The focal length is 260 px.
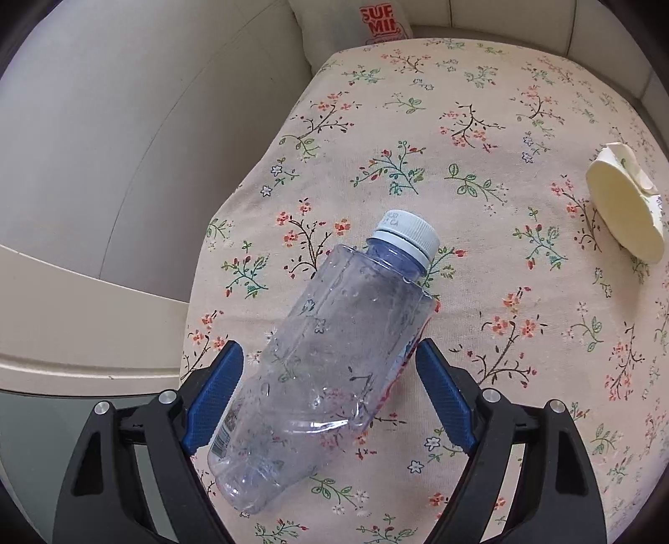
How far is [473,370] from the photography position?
0.390 ft

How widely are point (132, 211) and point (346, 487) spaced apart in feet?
1.093

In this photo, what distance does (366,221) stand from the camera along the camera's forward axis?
6.28 inches

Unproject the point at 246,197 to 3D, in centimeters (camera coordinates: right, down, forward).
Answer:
(-6.7, -6.4, 19.4)

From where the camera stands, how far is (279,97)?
1.444 ft

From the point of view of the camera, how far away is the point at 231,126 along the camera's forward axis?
348mm

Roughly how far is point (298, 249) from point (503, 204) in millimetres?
140

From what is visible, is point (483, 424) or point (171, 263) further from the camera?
point (171, 263)

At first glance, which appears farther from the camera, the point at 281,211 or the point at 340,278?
the point at 281,211

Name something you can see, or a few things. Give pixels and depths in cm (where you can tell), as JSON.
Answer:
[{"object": "crumpled paper cup", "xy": [627, 205]}, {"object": "clear plastic bottle", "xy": [334, 356]}, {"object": "floral tablecloth", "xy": [480, 125], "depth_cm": 14.8}]

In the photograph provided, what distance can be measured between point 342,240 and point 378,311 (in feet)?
0.233

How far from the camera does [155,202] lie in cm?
25.6

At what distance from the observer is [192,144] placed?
0.949 feet

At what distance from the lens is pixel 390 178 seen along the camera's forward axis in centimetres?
16.2

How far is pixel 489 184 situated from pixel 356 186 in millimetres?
93

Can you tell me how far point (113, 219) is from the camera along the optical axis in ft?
0.667

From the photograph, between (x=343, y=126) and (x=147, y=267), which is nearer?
(x=343, y=126)

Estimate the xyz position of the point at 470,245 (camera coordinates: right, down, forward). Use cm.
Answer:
(8.3, -1.8, 13.5)
